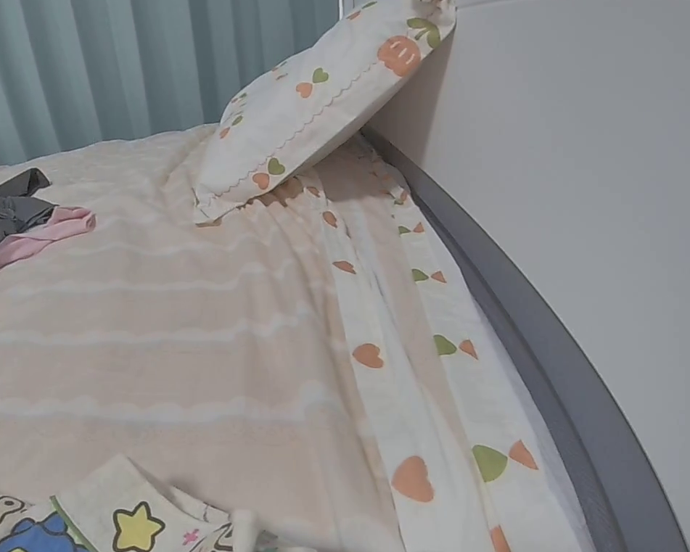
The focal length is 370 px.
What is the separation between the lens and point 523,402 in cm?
25.4

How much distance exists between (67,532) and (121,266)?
0.307 metres

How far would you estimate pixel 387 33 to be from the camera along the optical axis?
43.8 cm

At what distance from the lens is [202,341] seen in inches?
10.16

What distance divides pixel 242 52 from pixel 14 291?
130.8 centimetres

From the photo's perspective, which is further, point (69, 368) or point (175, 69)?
point (175, 69)

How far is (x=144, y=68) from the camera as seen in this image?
1187 mm

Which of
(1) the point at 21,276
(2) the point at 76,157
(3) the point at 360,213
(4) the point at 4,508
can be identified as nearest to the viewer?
(4) the point at 4,508

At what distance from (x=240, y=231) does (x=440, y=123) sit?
283mm

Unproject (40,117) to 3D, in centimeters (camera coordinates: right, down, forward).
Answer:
(-110.4, -69.4, 113.8)

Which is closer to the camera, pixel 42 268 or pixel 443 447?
pixel 443 447

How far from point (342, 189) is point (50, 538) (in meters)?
0.544

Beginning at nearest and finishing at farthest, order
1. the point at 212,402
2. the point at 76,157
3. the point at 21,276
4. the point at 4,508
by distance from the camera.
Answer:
the point at 4,508, the point at 212,402, the point at 21,276, the point at 76,157

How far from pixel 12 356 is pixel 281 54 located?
143.6cm

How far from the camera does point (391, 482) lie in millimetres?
168

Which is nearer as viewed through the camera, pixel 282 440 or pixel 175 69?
pixel 282 440

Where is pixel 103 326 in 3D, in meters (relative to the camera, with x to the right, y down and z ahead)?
(-0.194, 0.035, 0.262)

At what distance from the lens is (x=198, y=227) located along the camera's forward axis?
435mm

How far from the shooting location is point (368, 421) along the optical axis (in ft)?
0.667

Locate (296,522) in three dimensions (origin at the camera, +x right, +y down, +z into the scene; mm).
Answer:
(-18, 114, 152)

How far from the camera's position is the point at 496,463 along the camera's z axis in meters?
0.191

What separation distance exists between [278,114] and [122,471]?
17.81 inches

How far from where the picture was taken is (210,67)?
127.8 cm
